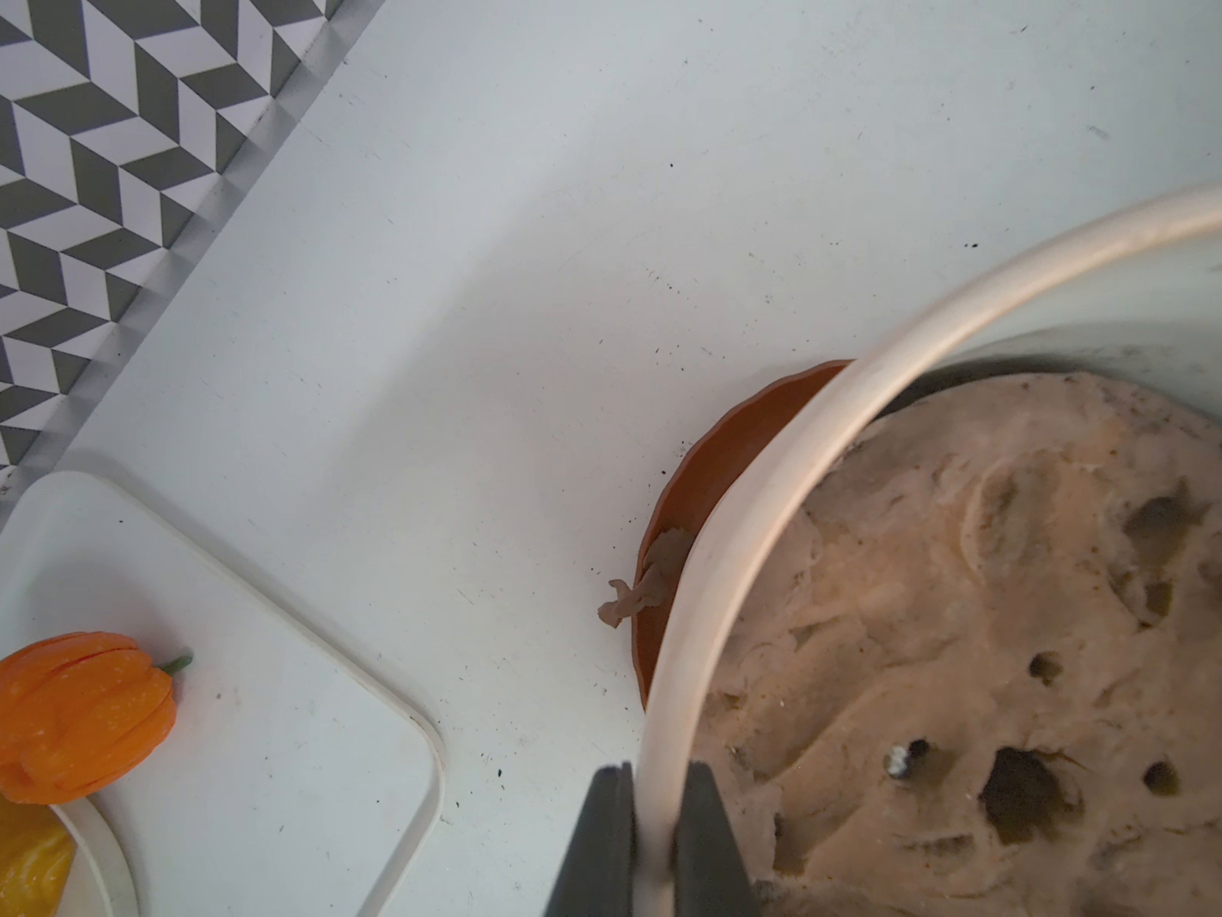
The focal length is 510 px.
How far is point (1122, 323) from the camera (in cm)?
9.9
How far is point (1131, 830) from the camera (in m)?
0.109
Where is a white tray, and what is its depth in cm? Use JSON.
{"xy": [240, 674], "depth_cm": 24.8}
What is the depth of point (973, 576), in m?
0.110
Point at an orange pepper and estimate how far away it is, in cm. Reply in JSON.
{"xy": [66, 719], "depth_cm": 20.6}
